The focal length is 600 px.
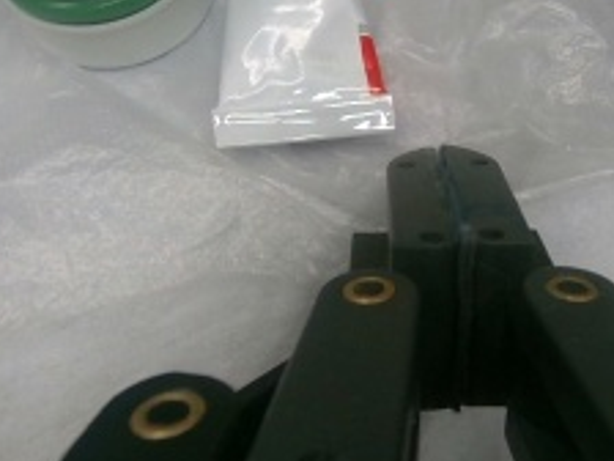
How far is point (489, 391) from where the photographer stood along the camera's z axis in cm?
7.7

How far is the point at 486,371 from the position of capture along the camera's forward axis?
0.251 ft

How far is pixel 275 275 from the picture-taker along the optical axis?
10.6 cm

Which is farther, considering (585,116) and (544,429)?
(585,116)

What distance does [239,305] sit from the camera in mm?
105

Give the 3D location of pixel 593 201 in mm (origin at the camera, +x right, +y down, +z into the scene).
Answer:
(53, -5, 104)

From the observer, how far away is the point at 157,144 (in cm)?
12.1

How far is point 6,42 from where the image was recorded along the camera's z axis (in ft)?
0.45

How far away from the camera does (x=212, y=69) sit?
12.7 centimetres

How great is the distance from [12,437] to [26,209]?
0.04m

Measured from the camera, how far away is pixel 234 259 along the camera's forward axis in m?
0.11

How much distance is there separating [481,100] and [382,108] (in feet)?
0.07

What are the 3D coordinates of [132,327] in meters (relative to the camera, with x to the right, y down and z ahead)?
(-0.029, 0.016, 0.106)

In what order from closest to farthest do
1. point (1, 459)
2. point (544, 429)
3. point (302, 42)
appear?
point (544, 429)
point (1, 459)
point (302, 42)

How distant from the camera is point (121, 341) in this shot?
105mm

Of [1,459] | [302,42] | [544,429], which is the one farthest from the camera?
[302,42]

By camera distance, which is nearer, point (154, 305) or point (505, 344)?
point (505, 344)

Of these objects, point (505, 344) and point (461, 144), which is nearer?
point (505, 344)

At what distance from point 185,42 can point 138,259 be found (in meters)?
0.05

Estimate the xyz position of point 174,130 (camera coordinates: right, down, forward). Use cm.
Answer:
(-2.5, -1.9, 12.2)

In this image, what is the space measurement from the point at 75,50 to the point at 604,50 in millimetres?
110

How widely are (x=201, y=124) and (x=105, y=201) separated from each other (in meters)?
0.02
